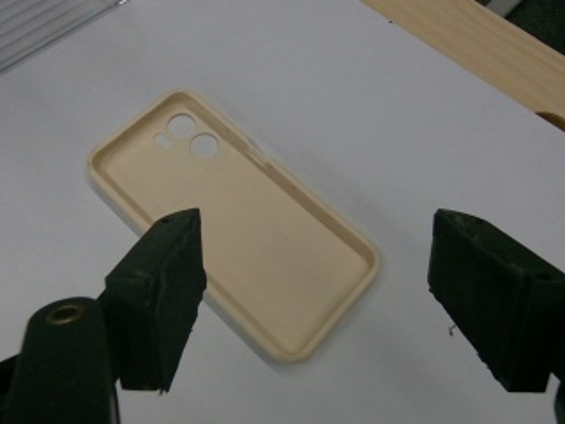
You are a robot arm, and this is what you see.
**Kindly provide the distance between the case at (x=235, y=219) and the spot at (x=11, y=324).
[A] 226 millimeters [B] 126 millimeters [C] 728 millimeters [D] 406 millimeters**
[B]

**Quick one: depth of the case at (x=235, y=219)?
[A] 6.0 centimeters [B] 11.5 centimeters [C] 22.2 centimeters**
[C]

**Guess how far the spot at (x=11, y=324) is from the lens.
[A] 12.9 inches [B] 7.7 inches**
[B]

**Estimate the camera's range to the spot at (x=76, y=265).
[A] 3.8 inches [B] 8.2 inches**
[B]

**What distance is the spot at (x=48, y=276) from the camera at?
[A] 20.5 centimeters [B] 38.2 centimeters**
[A]

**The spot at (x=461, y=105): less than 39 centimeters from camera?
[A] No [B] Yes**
[B]

